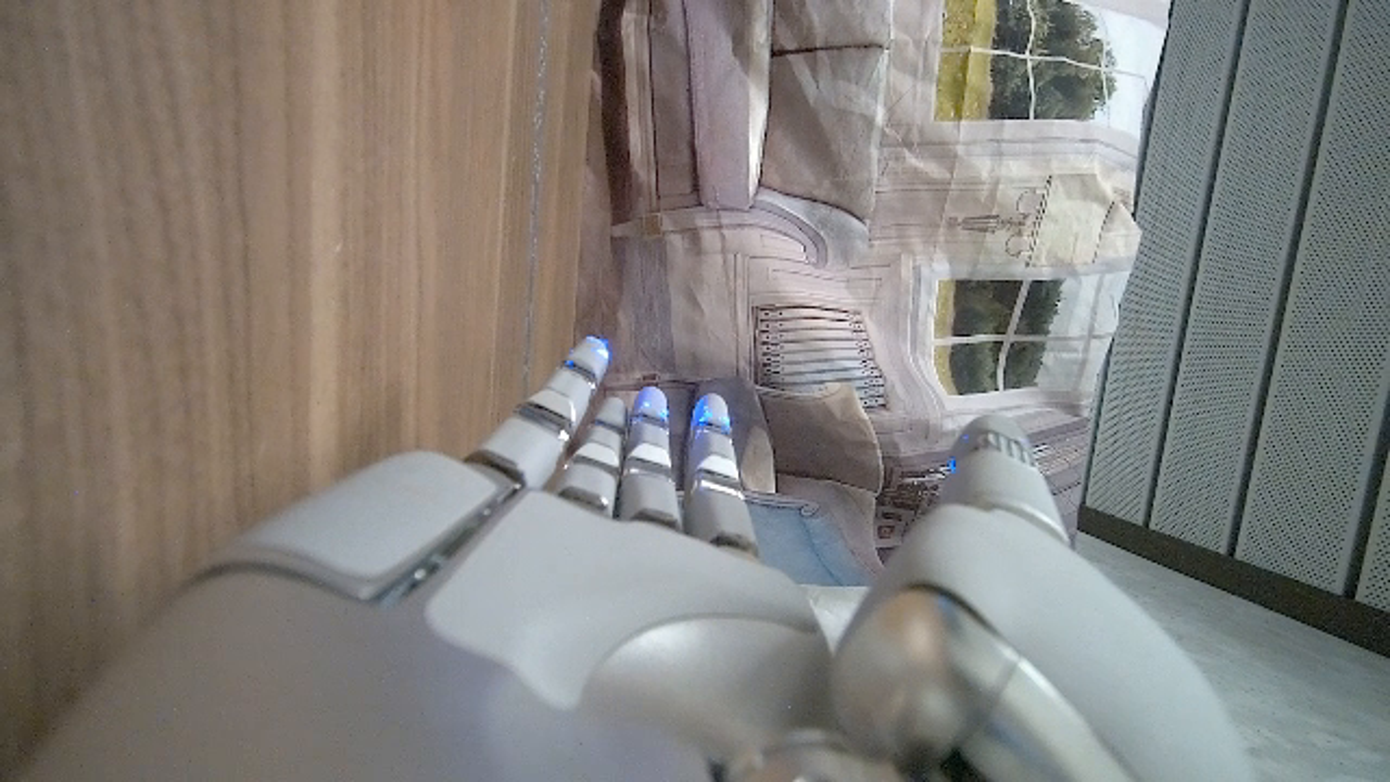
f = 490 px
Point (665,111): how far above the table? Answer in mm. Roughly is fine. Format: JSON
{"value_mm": 96}

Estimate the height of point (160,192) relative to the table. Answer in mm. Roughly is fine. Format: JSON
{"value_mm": 0}

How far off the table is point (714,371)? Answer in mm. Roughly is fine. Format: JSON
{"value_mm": 190}

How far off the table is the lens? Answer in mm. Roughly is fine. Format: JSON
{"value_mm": 101}

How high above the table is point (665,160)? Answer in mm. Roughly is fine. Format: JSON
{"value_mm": 101}

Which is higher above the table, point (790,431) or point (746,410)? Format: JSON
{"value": "point (790,431)"}

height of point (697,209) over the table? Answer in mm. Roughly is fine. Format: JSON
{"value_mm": 147}

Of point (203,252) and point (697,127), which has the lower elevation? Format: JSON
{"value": "point (203,252)"}

